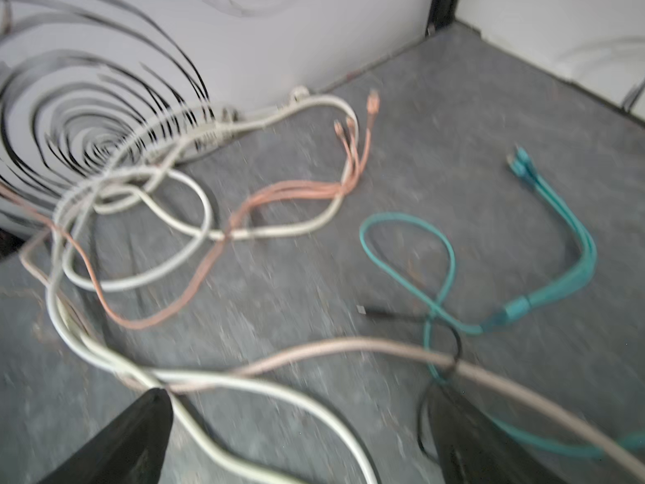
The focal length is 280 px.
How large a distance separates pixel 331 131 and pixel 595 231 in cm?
26.8

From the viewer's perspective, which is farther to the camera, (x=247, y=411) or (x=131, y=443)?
(x=247, y=411)

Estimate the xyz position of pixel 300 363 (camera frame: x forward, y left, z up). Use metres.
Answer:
(0.230, 0.019, -0.094)

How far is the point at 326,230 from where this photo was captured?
0.285m

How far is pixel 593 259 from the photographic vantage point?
24.2 centimetres

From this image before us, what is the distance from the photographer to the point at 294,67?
403 mm

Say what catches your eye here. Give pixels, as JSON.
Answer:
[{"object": "white cable", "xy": [254, 387]}]

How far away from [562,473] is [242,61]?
0.478 meters

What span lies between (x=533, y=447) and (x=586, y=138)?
0.283m

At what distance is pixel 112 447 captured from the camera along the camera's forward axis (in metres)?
0.063

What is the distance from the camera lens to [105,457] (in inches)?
2.37

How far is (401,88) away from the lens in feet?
1.213

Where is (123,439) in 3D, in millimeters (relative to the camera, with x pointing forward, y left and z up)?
(66, 51, -47)

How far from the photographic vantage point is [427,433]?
0.205 metres

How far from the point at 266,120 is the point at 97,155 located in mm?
229

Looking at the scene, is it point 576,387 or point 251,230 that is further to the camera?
point 251,230

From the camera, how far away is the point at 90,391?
23.2 cm

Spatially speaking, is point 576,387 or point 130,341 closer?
point 576,387
